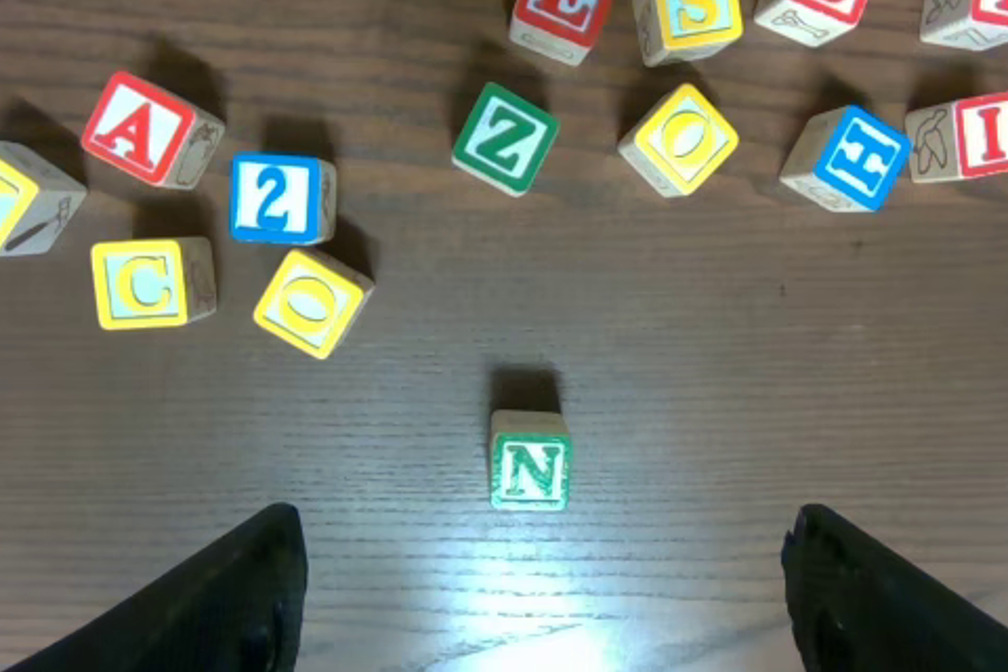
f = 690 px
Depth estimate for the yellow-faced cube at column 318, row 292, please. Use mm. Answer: approximately 240 mm
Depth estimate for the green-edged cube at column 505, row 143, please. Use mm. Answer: approximately 241 mm
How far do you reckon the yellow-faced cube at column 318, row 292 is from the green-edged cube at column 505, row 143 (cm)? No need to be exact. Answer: approximately 8 cm
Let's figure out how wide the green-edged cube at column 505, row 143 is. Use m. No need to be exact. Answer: approximately 0.03 m
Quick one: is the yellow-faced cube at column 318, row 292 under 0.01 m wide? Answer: no
